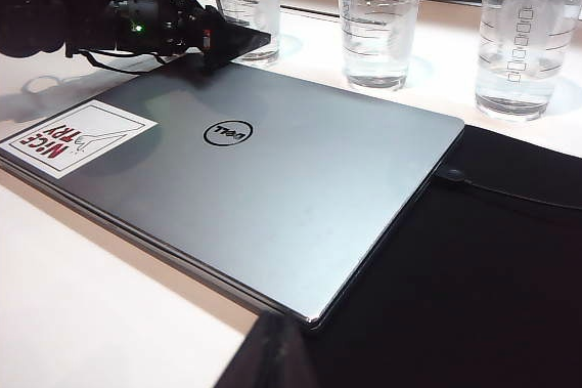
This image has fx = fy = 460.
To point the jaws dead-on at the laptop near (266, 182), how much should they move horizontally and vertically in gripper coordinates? left 1.3 inches and down 4.1 inches
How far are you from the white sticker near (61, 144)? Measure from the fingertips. around 13.5 inches
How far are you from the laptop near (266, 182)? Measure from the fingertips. around 8.9 inches
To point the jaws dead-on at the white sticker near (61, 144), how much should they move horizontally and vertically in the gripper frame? left 8.0 inches and down 4.3 inches
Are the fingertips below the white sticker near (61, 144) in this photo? yes
